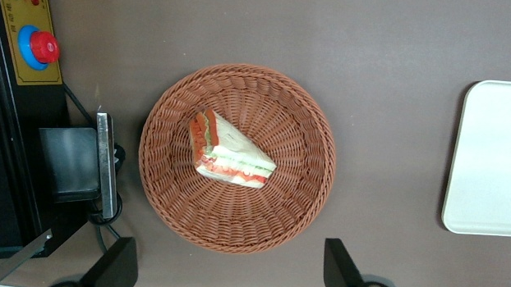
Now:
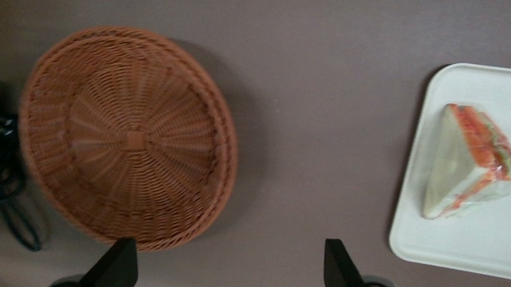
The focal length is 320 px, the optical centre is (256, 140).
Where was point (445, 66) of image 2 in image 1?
[476, 82]
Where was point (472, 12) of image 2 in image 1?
[491, 44]
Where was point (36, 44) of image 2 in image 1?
[141, 81]
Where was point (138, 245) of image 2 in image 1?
[247, 248]
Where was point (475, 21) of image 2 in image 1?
[493, 50]
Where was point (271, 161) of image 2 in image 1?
[348, 165]
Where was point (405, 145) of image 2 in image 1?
[449, 143]
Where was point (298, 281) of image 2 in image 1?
[370, 264]
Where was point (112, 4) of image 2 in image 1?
[214, 45]
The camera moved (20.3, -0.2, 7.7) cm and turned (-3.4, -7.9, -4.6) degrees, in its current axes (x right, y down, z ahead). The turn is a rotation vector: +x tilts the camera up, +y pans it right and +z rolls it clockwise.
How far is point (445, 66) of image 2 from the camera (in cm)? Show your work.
In image 1: (476, 82)
Lens distortion: small
Without the rotation = (476, 82) rotated by (3.4, 7.9, 4.6) degrees = (557, 76)
Disparity in x = 557 − 445 = 112 px
Pixels from centre = 557 − 256 = 301 px
Depth = (focal length × move right − pixels from centre × move ahead) / disparity = (320 × 20.3 − 301 × 7.7) / 112 = (6496 − 2317.7) / 112 = 4178.3 / 112 = 37.3 cm
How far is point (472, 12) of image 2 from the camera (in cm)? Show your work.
In image 1: (491, 44)
Lens distortion: small
Without the rotation = (491, 44) rotated by (3.4, 7.9, 4.6) degrees = (582, 33)
Disparity in x = 582 − 472 = 110 px
Pixels from centre = 582 − 256 = 326 px
Depth = (focal length × move right − pixels from centre × move ahead) / disparity = (320 × 20.3 − 326 × 7.7) / 110 = (6496 − 2510.2) / 110 = 3985.8 / 110 = 36.2 cm
